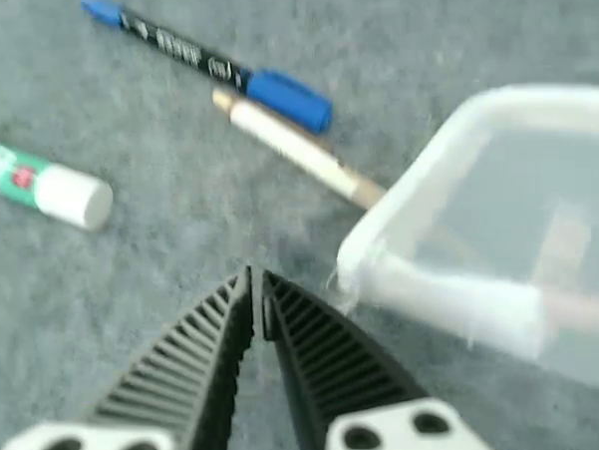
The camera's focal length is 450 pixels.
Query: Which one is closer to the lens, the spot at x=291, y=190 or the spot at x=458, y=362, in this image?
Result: the spot at x=458, y=362
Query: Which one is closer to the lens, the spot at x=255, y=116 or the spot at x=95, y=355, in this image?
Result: the spot at x=95, y=355
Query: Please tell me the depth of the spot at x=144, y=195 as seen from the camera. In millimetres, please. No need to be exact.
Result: 207 millimeters
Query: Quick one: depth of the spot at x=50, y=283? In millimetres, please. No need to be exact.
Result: 192 millimeters
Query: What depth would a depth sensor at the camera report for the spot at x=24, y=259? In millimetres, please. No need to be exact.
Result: 196 millimeters
